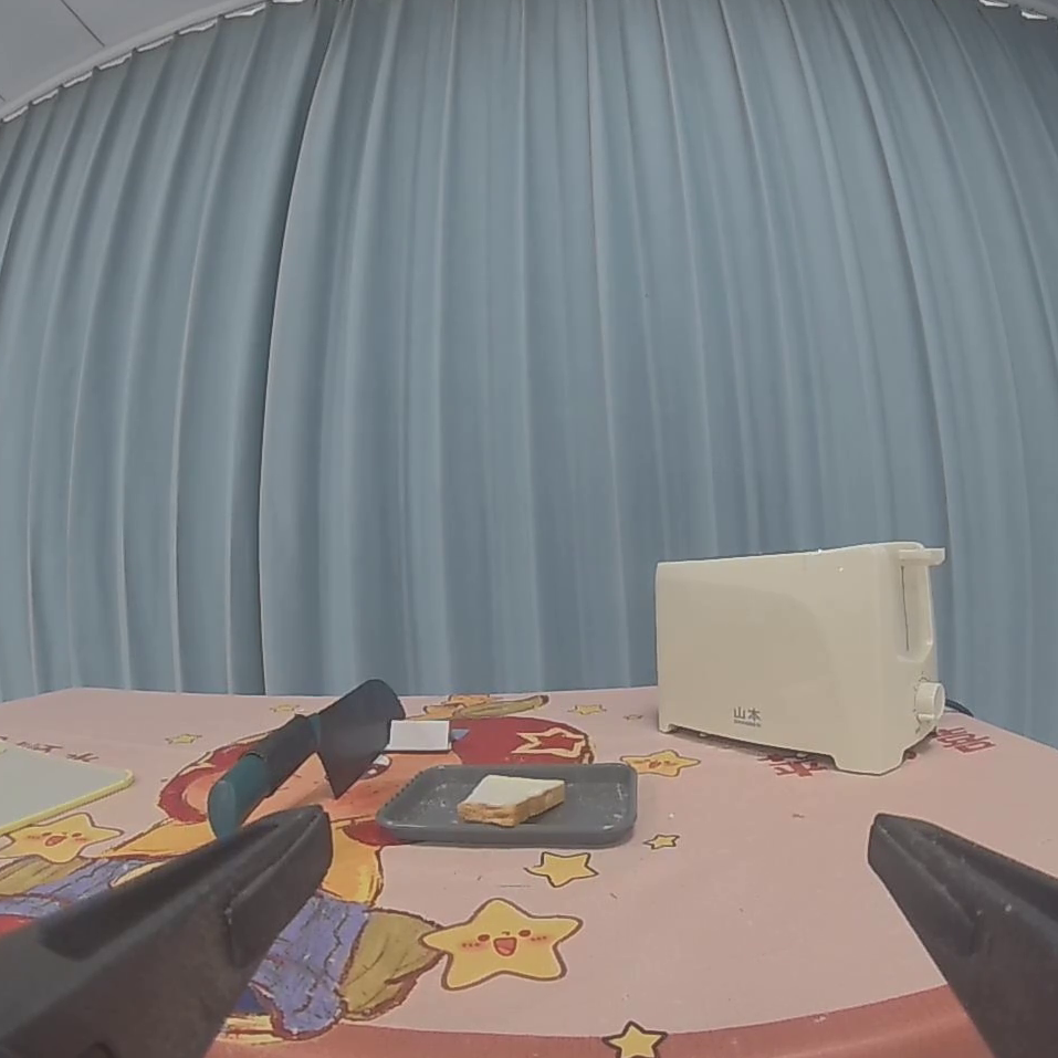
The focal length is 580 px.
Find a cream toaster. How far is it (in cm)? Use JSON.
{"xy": [799, 647], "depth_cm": 40.6}
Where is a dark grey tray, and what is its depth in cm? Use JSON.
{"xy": [594, 813], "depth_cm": 34.0}
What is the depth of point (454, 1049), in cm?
14.8
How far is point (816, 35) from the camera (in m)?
1.324
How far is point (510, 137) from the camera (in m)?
1.309
